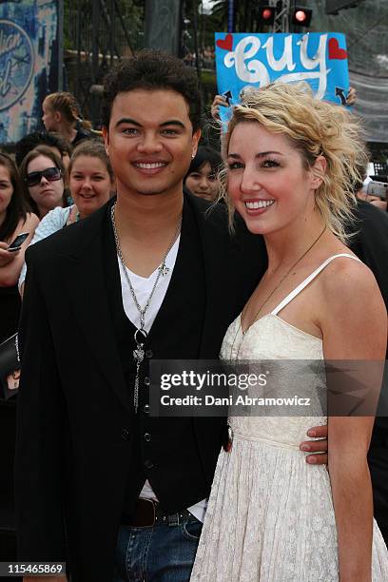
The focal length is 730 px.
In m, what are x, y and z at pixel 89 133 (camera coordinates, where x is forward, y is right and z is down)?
(6.94, -1.00, -1.50)

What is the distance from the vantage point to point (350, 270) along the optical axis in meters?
1.85

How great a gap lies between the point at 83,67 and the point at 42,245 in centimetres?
1587

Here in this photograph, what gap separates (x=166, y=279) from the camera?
2.26 m

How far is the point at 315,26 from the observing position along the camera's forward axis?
12.1m

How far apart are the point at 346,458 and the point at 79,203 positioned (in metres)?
2.52

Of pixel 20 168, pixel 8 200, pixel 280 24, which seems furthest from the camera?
pixel 280 24

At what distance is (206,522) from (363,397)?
622 mm

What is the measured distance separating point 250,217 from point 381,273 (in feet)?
2.03

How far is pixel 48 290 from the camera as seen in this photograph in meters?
2.16

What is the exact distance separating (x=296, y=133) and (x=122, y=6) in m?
21.1

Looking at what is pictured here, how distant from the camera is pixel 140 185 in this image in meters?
2.21

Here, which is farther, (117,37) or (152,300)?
(117,37)

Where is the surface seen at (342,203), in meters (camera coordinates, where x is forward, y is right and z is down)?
(2.14, 0.44, -0.26)

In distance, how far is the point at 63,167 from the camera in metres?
5.05

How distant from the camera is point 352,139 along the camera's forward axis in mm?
2244

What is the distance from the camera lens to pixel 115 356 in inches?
83.3

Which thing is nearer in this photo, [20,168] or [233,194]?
[233,194]

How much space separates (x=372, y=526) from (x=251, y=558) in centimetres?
36

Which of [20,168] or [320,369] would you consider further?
[20,168]

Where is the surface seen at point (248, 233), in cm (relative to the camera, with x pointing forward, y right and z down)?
(238, 18, -19)

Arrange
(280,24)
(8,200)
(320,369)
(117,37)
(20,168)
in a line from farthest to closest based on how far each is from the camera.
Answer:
(117,37)
(280,24)
(20,168)
(8,200)
(320,369)

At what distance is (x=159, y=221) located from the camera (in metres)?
2.32
